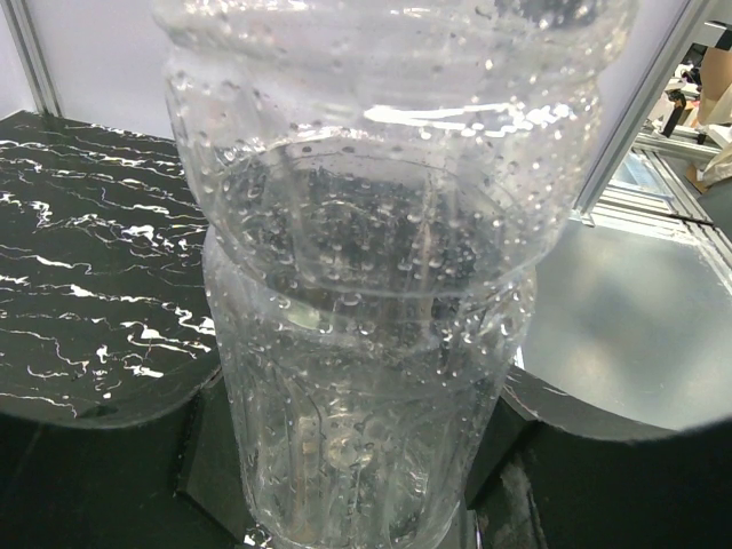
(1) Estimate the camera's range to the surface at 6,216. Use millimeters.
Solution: around 587 mm
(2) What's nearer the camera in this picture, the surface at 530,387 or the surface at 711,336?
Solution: the surface at 530,387
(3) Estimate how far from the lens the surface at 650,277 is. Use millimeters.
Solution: around 715 mm
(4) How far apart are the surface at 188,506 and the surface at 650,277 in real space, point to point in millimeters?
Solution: around 805 mm
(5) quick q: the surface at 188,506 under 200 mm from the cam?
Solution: yes
